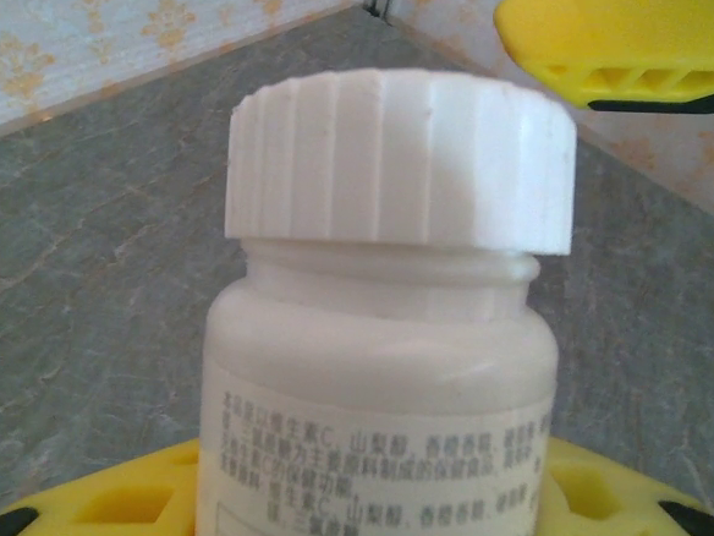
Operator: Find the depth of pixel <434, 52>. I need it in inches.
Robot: 24.2in
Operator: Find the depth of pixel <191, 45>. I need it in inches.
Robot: 19.3in
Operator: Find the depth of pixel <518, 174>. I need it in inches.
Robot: 1.8in
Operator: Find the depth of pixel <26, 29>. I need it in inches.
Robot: 14.2in
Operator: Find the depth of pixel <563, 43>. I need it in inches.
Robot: 4.5in
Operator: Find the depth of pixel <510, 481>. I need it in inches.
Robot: 2.0in
